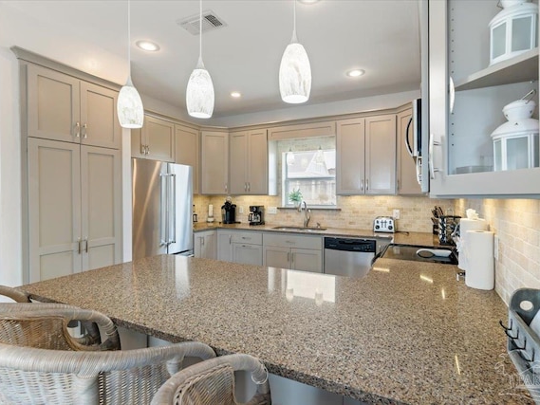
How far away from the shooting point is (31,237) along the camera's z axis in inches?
87.7

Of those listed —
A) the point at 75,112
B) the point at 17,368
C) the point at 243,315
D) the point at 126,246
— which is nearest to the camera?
the point at 17,368

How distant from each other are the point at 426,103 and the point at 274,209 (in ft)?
11.8

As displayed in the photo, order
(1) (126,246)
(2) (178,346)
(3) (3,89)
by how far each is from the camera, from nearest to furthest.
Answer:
(2) (178,346) < (3) (3,89) < (1) (126,246)

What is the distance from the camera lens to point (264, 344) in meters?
0.85

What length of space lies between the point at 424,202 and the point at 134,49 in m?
3.52

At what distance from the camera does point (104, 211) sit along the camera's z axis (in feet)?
9.05

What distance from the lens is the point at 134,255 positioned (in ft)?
10.2

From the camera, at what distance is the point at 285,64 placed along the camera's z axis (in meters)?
1.24

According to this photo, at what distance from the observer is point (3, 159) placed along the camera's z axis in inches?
83.6

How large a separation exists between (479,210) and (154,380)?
6.25ft

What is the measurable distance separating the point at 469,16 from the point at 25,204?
2812mm

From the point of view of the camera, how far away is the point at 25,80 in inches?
86.4

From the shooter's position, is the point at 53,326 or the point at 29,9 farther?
the point at 29,9

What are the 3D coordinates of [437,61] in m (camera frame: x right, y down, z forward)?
(0.55, -0.47, 0.94)

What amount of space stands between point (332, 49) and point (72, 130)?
7.63 feet

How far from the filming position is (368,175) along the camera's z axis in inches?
140

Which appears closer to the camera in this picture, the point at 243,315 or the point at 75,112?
the point at 243,315

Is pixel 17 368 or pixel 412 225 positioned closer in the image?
pixel 17 368

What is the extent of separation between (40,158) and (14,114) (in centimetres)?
34

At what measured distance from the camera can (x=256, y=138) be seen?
14.2 ft

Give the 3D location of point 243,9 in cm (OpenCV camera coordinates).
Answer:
(-18, -136, 207)

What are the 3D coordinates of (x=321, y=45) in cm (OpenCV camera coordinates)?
(45, -137, 253)
